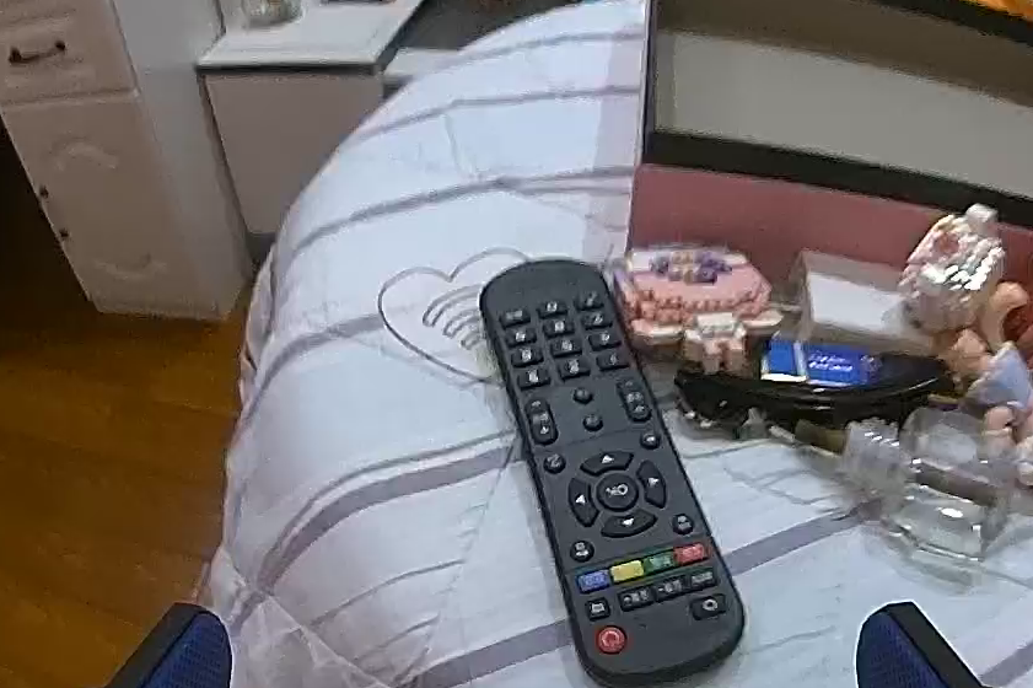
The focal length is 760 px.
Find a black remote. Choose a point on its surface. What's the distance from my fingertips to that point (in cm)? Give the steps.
Where the fingertips would meet: at (536, 590), depth ≈ 13.1 cm
Black remote: at (654, 606), depth ≈ 19.0 cm
Ahead = object depth - fingertip depth = 19.0 - 13.1 = 5.9 cm
Right of the fingertips ≈ 3.0 cm
Down from the fingertips ≈ 2.1 cm
Straight-line distance = √(ahead² + right² + down²) = √(5.9² + 3.0² + 2.1²) = 6.9 cm
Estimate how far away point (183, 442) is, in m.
1.092
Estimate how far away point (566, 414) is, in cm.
22.7
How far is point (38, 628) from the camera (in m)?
0.881
